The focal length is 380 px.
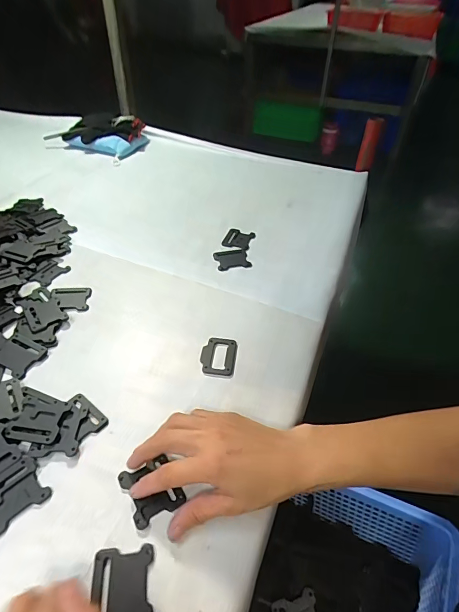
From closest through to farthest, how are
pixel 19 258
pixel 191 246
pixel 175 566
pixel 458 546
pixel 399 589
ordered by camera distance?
pixel 175 566
pixel 458 546
pixel 399 589
pixel 19 258
pixel 191 246

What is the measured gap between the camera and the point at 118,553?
11.34 inches

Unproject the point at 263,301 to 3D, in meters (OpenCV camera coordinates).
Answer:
(0.045, -0.006, 0.509)

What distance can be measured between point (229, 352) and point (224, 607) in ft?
0.769

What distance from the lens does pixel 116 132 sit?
0.882 m

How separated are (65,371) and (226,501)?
0.761ft

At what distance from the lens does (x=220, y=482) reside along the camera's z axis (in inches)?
11.08

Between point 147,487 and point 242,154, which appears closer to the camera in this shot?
point 147,487

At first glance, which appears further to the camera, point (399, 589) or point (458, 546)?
point (399, 589)

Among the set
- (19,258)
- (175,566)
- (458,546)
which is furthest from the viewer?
(19,258)

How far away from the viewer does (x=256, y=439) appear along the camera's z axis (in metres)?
0.301

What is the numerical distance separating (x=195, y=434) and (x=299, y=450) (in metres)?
0.084

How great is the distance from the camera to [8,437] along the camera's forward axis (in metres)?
0.346

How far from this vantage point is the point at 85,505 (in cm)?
31.6

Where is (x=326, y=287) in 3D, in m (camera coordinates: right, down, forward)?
(0.141, -0.026, 0.546)

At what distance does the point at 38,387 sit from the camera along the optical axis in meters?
0.399

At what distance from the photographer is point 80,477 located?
332mm

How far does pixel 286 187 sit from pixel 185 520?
2.050 ft

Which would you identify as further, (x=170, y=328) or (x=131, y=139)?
(x=131, y=139)

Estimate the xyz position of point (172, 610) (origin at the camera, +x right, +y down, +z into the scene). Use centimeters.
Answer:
(-4.0, 21.5, 26.4)

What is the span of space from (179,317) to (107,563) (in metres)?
0.272

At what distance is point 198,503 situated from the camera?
29.4 centimetres

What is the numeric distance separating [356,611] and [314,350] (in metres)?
0.258
